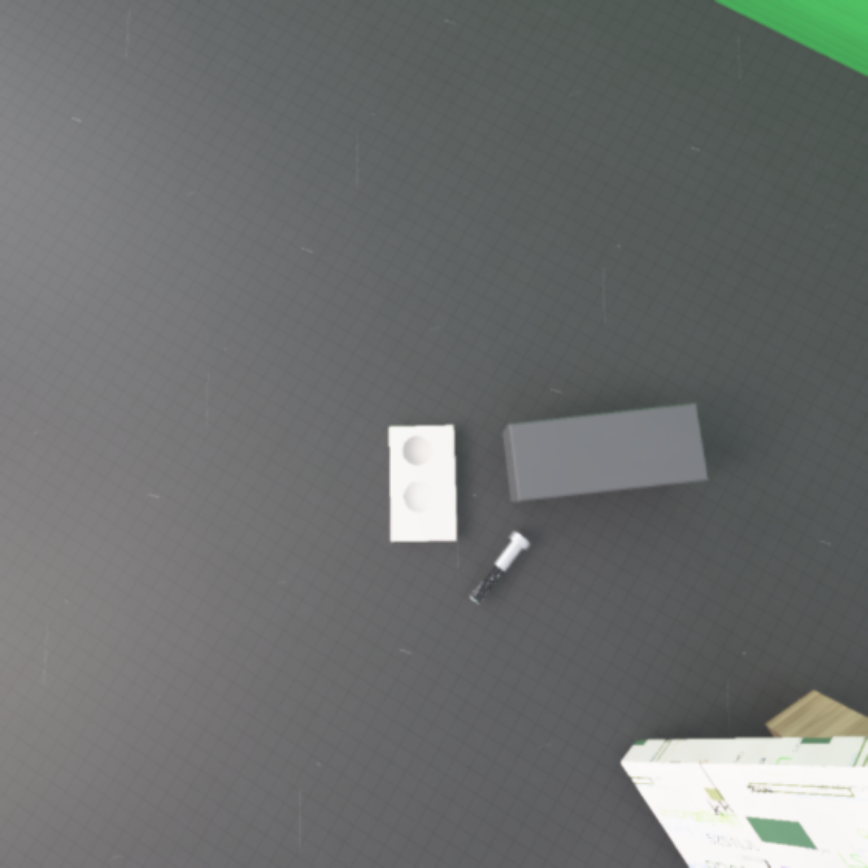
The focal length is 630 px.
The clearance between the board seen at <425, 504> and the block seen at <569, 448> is 3 centimeters.
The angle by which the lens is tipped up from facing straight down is 7°.
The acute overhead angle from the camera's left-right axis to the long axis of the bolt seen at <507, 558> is 52°.
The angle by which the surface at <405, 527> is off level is 0°.
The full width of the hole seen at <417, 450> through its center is 2 centimeters.
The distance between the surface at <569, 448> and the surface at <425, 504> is 9 centimeters.
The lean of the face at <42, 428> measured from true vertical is 90°.
